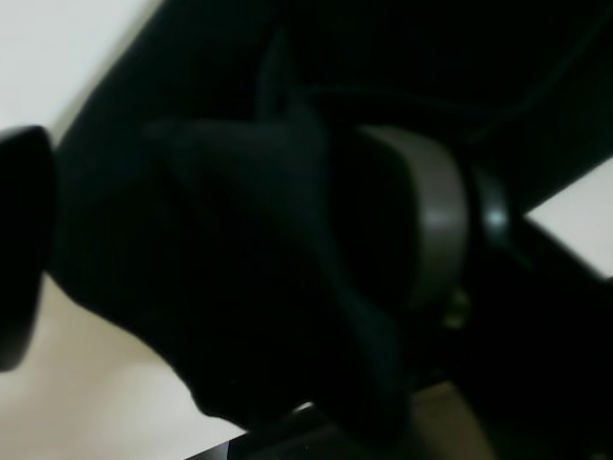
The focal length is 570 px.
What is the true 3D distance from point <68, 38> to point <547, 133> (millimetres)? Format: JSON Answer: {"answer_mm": 125}
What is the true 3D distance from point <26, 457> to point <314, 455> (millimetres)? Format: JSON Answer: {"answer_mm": 436}
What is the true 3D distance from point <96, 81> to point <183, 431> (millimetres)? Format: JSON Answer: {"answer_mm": 145}
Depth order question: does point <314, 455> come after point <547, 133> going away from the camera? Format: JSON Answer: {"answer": true}
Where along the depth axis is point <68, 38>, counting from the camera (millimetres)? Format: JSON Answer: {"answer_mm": 149}
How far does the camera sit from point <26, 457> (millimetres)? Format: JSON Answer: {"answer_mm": 247}
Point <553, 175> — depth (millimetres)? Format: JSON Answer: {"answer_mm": 146}
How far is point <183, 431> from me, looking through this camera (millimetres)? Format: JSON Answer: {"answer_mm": 228}
